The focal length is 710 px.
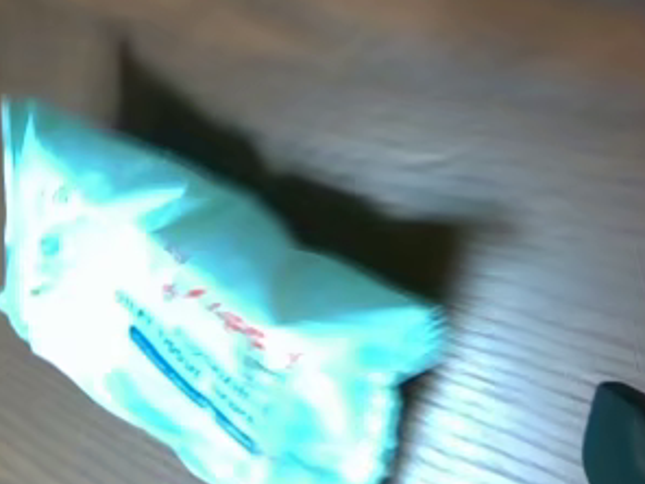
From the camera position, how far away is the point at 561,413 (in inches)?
6.45

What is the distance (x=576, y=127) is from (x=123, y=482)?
0.178 metres

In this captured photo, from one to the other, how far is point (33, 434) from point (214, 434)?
112 mm

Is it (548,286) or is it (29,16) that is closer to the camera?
(548,286)

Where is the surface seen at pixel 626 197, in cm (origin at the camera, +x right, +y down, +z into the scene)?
(5.7, -0.9, 14.6)

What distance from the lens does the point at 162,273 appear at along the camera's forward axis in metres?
0.164

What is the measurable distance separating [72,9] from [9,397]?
14.4cm

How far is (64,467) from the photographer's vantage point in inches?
9.63

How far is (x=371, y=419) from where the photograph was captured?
153 mm

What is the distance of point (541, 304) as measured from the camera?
158 mm

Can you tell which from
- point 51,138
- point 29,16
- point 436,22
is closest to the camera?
point 436,22

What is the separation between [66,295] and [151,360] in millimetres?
31

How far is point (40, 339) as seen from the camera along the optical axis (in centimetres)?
19.5

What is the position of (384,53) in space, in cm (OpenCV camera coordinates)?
(1.3, -4.1, 15.6)

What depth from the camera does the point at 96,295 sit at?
178 mm

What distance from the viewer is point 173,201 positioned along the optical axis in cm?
16.7

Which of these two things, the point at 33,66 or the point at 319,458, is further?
the point at 33,66

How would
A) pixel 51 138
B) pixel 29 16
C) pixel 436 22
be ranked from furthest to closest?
pixel 29 16
pixel 51 138
pixel 436 22

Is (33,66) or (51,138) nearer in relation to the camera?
(51,138)

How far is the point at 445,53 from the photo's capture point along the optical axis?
5.94 inches

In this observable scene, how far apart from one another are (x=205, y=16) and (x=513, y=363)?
0.108 metres

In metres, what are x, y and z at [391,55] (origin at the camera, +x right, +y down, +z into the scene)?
(0.014, -0.040, 0.156)

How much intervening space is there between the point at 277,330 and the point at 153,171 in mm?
53
